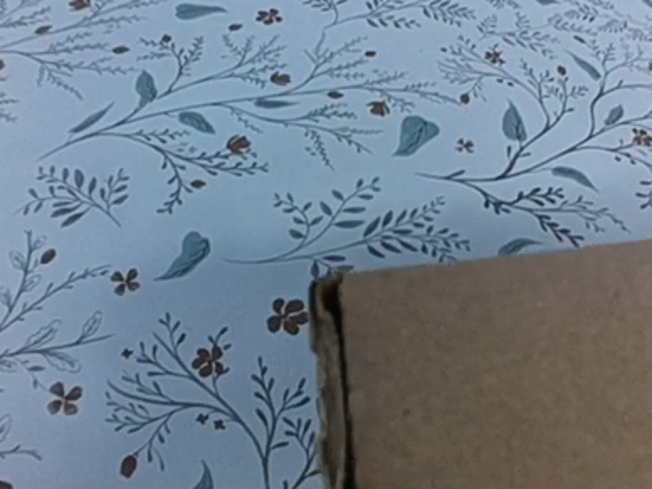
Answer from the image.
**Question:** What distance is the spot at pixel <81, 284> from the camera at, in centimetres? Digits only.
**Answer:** 22.3

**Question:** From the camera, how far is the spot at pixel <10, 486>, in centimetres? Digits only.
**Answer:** 17.5

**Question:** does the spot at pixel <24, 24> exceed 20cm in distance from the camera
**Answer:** yep

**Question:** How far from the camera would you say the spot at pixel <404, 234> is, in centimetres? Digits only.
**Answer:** 25.3

